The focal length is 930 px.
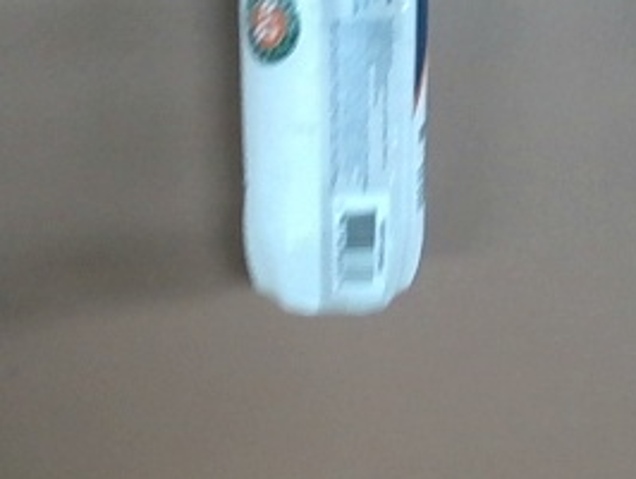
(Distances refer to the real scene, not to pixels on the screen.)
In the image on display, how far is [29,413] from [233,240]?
0.13 m

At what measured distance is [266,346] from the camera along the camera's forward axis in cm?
44.7

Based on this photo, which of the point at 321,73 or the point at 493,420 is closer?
the point at 321,73

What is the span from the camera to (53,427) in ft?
1.48

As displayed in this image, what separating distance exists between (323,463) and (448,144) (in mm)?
173

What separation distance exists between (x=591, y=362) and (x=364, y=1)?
0.758 feet

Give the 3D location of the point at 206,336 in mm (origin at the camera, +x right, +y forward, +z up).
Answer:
(-54, 443, -47)

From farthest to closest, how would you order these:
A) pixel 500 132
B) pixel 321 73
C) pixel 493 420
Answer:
pixel 493 420, pixel 500 132, pixel 321 73

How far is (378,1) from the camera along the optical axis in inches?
13.21

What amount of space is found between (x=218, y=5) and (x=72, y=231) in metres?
0.12

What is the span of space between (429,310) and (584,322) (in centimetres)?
7.8

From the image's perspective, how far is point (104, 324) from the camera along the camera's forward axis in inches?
17.17

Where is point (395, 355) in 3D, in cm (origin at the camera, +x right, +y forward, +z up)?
(3.7, 45.6, -5.7)

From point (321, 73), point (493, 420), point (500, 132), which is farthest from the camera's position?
point (493, 420)

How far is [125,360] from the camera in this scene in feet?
1.45

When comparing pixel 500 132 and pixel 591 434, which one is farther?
pixel 591 434

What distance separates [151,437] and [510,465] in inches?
7.26

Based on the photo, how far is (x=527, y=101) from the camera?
421mm

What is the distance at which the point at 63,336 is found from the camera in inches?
17.16

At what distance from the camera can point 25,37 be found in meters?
0.39

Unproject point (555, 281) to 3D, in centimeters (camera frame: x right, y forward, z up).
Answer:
(11.4, 45.0, -2.0)

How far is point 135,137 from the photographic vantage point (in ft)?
1.34
